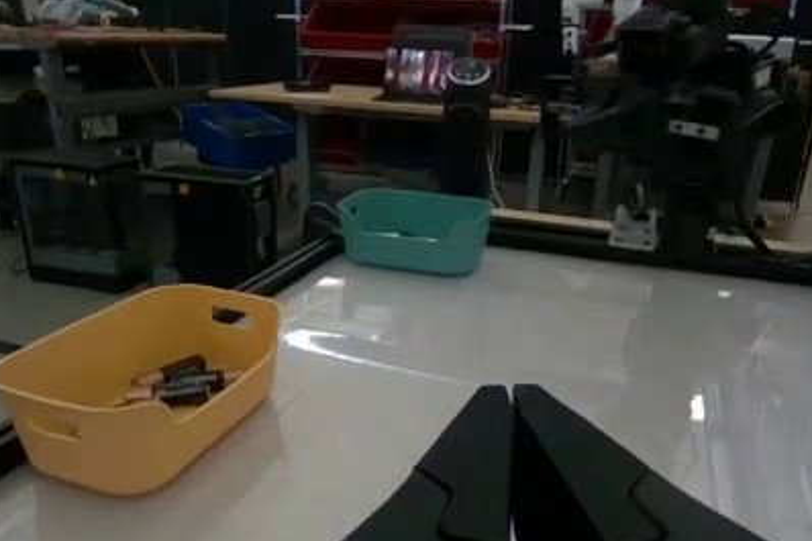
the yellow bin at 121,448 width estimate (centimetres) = 15.8
